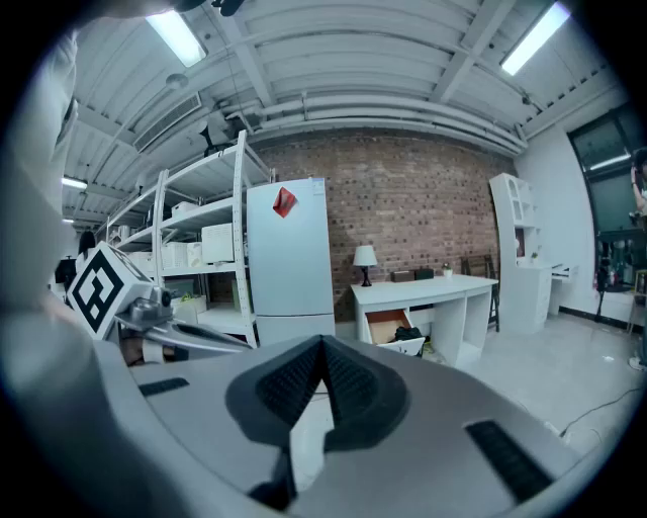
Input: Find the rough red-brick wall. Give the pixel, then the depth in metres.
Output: <426, 201>, 1.43m
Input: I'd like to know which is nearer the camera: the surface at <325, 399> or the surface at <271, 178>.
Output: surface at <325, 399>
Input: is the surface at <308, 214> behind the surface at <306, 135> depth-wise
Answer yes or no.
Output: no
